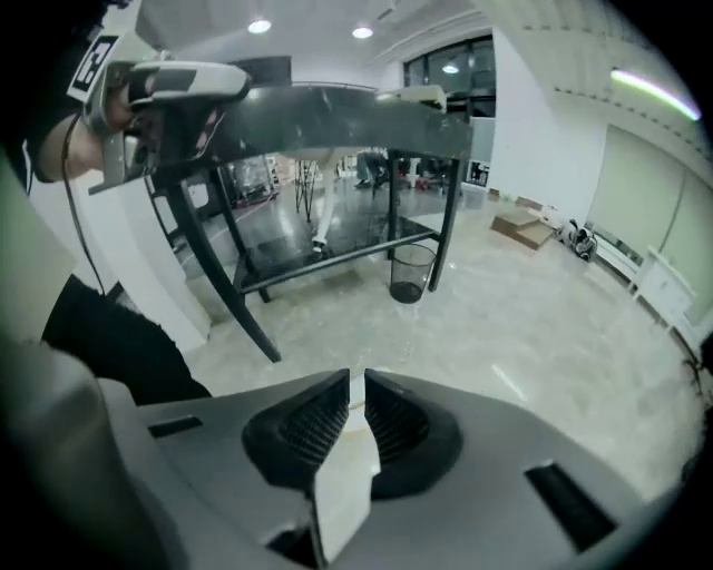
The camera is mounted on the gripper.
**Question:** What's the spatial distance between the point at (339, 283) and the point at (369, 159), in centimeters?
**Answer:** about 237.0 centimeters

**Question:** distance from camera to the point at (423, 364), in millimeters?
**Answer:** about 635 millimeters

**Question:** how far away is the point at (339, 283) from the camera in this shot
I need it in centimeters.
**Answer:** about 107.3 centimeters

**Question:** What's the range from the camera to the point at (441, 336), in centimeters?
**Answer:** about 72.7 centimeters

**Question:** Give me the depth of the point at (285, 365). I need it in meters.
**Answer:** about 0.658 meters

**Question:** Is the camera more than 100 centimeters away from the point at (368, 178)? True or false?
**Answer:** true

